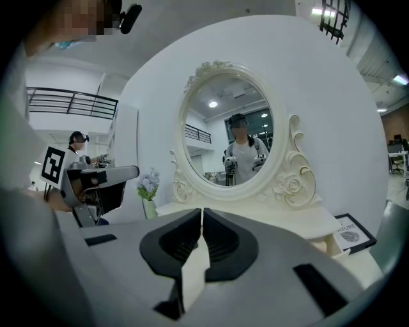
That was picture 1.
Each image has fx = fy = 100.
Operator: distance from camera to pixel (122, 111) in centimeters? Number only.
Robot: 84.2
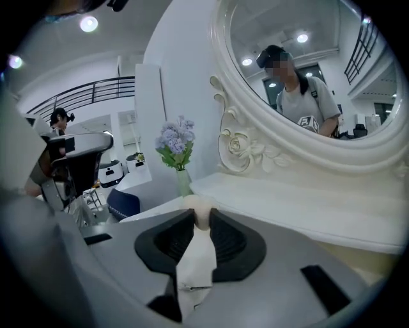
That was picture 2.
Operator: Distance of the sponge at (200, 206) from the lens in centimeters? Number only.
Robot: 10.9
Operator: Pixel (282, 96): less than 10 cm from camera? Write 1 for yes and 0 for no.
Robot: 0
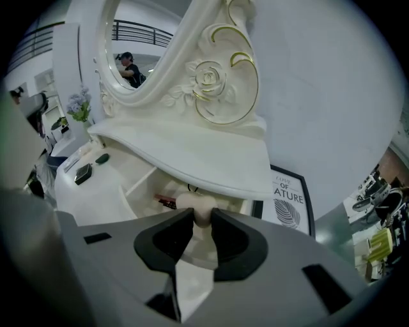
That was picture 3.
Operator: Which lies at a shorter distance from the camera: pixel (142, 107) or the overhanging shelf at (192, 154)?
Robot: overhanging shelf at (192, 154)
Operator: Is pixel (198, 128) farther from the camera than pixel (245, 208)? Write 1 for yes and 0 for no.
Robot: 1
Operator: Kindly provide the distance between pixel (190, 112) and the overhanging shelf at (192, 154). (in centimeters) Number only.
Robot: 11.3
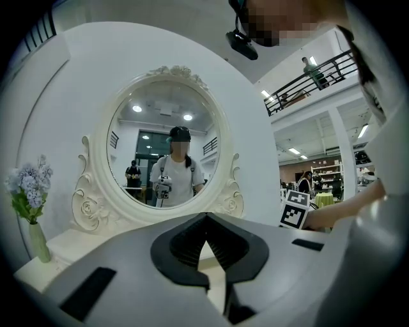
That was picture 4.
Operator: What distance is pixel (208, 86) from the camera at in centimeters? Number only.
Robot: 44.2
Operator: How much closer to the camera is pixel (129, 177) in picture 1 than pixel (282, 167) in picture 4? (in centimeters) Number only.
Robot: 530.5
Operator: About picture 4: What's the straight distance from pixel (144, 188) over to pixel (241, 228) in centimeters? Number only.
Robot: 32.9
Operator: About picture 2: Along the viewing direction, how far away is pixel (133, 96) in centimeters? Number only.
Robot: 236.8
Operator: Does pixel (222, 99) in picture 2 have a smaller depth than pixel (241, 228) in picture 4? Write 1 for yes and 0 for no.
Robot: 0
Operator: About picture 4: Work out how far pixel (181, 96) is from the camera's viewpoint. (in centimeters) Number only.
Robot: 40.7
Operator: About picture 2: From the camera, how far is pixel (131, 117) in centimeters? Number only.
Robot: 268.8
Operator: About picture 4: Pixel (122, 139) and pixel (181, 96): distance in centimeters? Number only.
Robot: 33.0
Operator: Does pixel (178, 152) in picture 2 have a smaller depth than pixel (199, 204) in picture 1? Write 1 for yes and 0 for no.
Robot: 1
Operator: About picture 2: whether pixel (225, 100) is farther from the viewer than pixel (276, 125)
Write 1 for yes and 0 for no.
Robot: 1
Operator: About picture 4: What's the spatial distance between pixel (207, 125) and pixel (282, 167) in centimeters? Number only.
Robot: 723.8
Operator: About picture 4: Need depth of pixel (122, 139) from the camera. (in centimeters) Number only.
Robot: 28.5
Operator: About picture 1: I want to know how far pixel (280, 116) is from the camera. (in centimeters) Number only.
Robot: 26.6
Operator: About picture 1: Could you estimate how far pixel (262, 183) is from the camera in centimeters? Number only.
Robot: 30.0
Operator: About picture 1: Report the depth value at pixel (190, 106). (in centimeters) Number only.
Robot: 52.8
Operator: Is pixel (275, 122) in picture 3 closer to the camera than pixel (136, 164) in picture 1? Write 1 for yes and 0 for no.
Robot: 1
